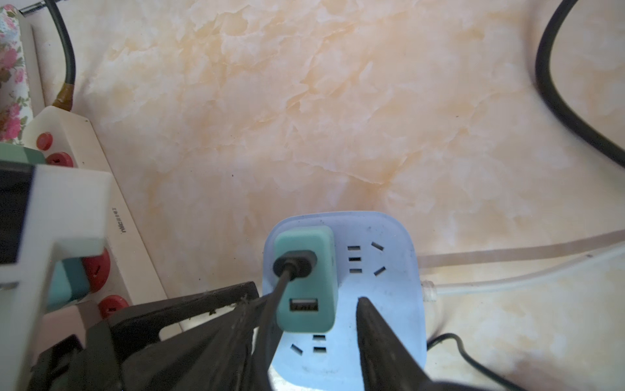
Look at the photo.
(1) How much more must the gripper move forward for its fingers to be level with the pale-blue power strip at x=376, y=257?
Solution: approximately 1.6 in
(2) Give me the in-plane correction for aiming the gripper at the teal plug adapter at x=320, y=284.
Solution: right by 0.2 in, up by 0.4 in
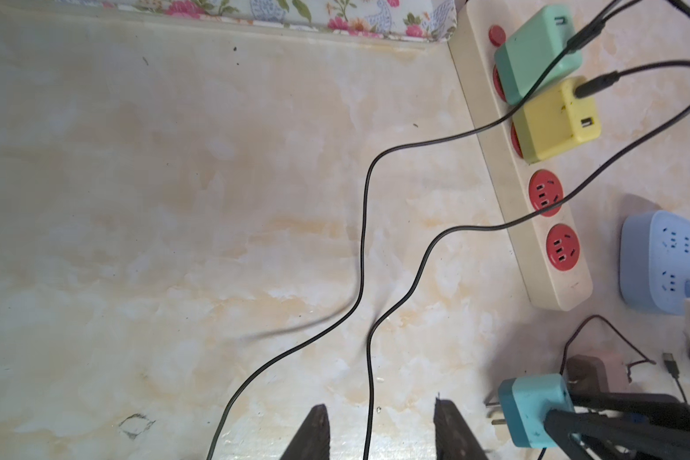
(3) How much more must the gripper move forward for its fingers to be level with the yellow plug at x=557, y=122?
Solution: approximately 6.1 in
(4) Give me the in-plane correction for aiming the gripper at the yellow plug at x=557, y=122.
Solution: right by 4.8 in, up by 2.9 in
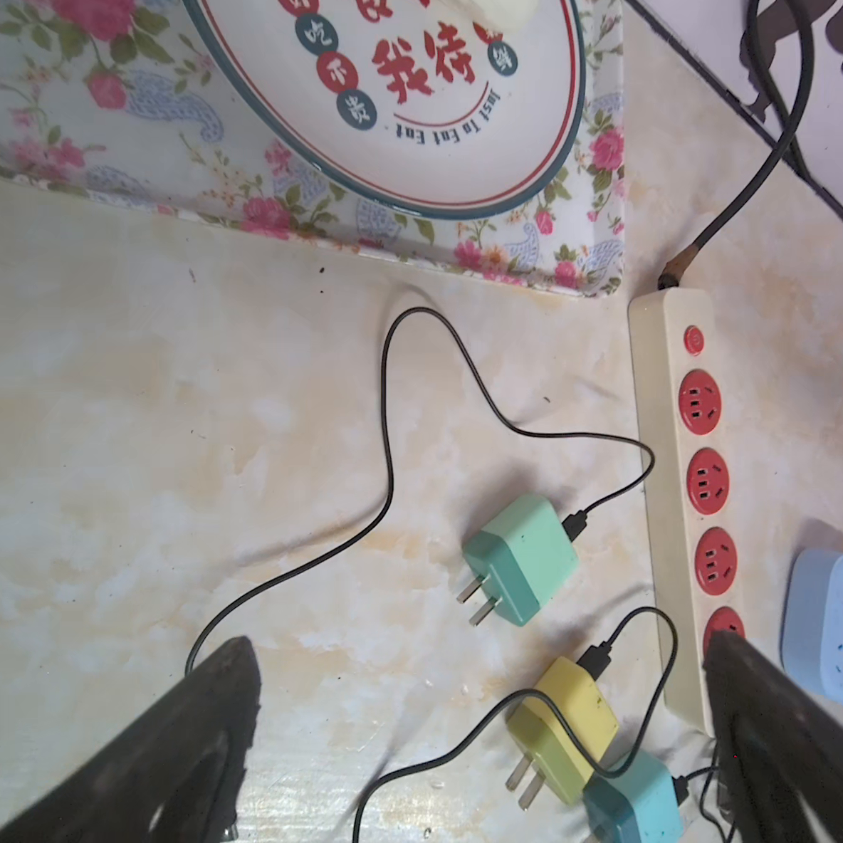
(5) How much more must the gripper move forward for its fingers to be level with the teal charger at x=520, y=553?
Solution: approximately 4.4 in
